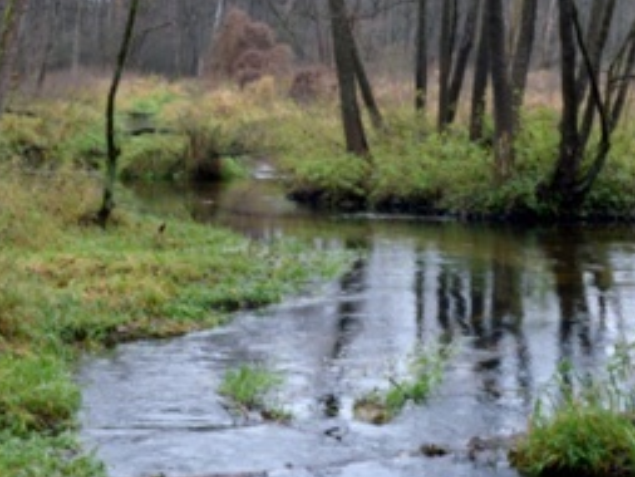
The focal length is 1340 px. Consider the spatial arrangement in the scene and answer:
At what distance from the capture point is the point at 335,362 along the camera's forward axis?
11992mm

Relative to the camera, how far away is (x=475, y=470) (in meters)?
8.92

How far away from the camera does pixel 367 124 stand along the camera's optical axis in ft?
99.4

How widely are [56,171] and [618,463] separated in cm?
1270

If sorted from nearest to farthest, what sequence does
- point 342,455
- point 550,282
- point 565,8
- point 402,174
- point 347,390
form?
point 342,455 < point 347,390 < point 550,282 < point 565,8 < point 402,174

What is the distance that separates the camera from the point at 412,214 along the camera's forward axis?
956 inches

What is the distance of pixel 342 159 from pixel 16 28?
46.8ft

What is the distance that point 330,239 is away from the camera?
20.4 m

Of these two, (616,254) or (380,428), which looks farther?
(616,254)

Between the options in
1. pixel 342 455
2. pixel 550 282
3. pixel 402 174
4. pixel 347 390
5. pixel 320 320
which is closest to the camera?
pixel 342 455

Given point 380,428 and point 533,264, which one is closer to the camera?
point 380,428

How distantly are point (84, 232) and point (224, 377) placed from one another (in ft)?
23.6

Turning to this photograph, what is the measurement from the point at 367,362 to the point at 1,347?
327 cm

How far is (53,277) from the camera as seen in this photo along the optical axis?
1423 cm

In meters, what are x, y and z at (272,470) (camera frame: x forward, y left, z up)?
(8.73, 0.30, -1.50)

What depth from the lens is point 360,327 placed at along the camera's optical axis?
44.6 ft

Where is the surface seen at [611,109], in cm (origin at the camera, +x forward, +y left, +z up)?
(2472, -531, 236)

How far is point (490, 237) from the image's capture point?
21030mm

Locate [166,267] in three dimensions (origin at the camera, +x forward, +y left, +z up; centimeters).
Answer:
(1543, 175, -33)

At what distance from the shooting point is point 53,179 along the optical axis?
1928 centimetres

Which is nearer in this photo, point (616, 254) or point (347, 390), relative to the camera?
point (347, 390)

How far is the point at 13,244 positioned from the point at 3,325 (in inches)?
175

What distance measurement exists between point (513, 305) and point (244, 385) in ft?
17.4
